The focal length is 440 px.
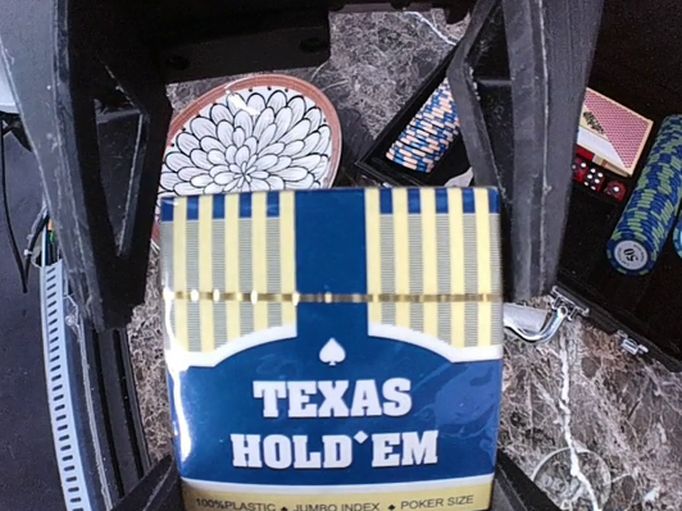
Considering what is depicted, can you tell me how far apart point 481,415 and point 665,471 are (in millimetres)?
295

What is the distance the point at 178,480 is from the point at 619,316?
285 mm

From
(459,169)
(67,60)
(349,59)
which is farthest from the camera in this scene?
(349,59)

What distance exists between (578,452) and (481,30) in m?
0.293

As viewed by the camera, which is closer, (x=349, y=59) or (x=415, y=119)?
(x=415, y=119)

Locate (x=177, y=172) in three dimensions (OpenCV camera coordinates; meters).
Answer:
(-0.165, -0.084, 0.418)

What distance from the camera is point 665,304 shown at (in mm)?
270

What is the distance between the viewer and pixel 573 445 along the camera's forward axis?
26.5 cm

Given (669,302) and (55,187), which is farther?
(669,302)

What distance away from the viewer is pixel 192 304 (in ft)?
0.257

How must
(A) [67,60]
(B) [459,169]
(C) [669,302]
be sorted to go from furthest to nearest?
(B) [459,169] > (C) [669,302] > (A) [67,60]

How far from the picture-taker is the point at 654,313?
271 millimetres

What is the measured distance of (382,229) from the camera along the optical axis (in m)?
0.079

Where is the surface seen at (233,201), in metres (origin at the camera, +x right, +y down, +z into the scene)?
(-0.020, -0.010, 0.079)

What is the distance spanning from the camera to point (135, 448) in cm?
34.4

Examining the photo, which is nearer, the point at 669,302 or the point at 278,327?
the point at 278,327

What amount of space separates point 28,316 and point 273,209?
0.508 metres

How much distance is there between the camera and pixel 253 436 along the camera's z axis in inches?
3.03

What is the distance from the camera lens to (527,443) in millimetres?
274

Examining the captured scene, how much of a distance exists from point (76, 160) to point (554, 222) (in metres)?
0.085

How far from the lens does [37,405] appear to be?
0.385 metres

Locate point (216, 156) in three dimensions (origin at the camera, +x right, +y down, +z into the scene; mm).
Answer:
(-125, -99, 422)

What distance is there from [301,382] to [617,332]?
27.0 cm
